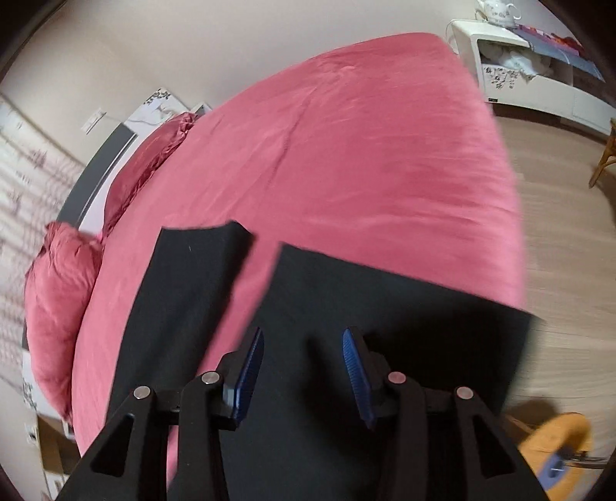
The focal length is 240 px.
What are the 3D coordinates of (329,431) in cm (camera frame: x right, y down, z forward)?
(1.6, 10.6, 12.8)

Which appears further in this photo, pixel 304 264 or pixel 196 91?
pixel 196 91

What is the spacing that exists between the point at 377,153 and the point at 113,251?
2.952 feet

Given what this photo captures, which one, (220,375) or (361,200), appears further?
(361,200)

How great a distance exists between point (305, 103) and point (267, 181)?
0.204 m

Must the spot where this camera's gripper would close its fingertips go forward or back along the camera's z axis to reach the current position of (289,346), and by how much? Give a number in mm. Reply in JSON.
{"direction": "forward", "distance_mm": 42}

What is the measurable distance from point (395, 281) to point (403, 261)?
0.017m

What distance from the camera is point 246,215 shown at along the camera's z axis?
27.6cm

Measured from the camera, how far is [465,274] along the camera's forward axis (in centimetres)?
13.3

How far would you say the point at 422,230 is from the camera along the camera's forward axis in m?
0.163

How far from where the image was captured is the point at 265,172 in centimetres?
30.0

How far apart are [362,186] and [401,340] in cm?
14.4

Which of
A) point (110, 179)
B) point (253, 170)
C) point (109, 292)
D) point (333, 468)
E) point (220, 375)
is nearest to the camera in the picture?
point (220, 375)

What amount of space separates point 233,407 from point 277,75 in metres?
0.869

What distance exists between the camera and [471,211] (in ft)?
0.484

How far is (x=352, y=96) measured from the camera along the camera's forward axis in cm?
29.8

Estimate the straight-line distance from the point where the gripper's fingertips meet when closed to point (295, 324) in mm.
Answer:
49

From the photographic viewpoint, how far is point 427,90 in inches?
9.06

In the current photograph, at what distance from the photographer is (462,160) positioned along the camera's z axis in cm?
16.7

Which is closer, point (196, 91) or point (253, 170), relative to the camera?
point (253, 170)

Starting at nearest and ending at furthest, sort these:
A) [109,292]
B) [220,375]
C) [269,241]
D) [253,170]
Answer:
1. [220,375]
2. [269,241]
3. [253,170]
4. [109,292]

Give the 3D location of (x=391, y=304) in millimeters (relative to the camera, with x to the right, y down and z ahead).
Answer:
(58, 24, 150)

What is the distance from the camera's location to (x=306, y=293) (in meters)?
0.186

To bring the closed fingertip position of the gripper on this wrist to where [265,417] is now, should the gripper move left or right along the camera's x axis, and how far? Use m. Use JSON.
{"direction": "left", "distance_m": 0.030}

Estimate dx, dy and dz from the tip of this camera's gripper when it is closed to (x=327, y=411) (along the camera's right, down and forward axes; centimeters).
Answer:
(1.4, 5.7, 0.6)

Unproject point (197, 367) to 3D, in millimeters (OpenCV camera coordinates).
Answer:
(-110, 101, 210)

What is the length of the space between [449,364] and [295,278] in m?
0.135
